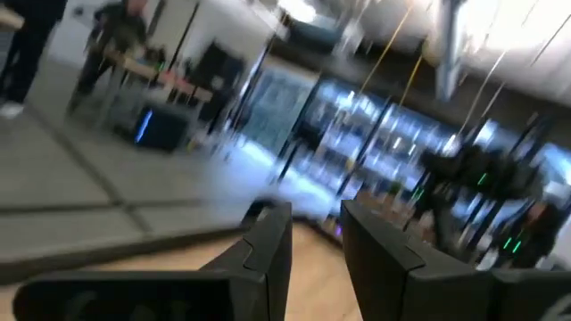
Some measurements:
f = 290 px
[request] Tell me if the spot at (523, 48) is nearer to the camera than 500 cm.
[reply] Yes.
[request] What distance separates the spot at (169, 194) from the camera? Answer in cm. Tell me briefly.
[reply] The camera depth at the spot at (169, 194) is 252 cm.
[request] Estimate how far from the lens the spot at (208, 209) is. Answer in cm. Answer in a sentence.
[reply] The distance between the lens and the spot at (208, 209) is 260 cm.
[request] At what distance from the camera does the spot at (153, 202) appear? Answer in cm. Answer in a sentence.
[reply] From the look of it, the spot at (153, 202) is 225 cm from the camera.
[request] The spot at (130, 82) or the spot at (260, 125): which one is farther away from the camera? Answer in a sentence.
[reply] From the camera's viewpoint, the farther of the spot at (130, 82) and the spot at (260, 125) is the spot at (260, 125).
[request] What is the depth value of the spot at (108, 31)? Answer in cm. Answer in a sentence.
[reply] The camera is separated from the spot at (108, 31) by 312 cm.
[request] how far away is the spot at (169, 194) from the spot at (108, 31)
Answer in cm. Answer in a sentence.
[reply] The vector from the spot at (108, 31) to the spot at (169, 194) has a length of 204 cm.
